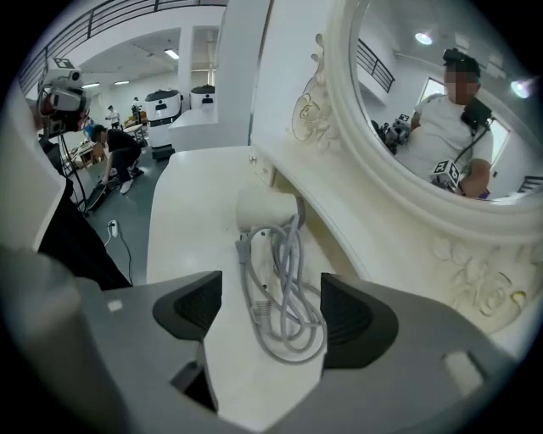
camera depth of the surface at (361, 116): 7.0 inches
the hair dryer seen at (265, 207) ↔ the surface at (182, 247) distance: 6.7 inches
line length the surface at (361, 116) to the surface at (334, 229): 8.8 inches
